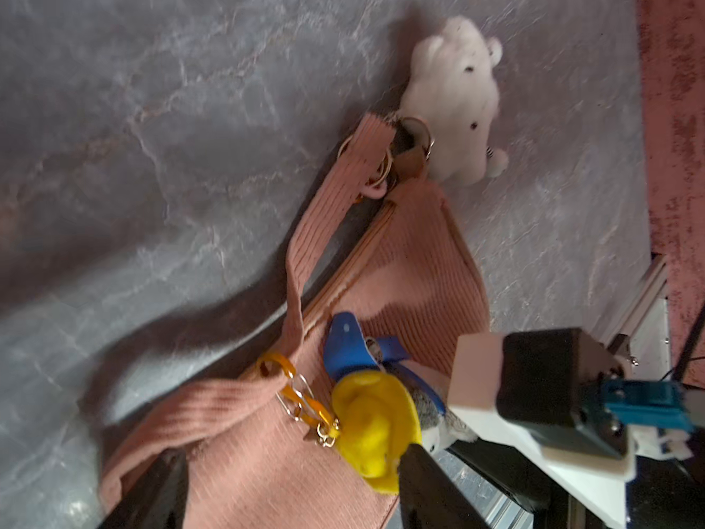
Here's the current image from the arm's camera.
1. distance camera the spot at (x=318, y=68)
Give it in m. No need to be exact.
It's roughly 0.20 m from the lens.
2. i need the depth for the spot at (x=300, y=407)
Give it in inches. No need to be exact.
I'd say 7 in.
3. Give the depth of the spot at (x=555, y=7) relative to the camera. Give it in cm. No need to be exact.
39 cm, roughly.
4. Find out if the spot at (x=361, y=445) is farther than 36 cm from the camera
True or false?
false
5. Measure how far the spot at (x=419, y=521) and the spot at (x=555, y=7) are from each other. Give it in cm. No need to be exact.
approx 46 cm
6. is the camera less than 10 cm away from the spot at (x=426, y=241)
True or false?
false
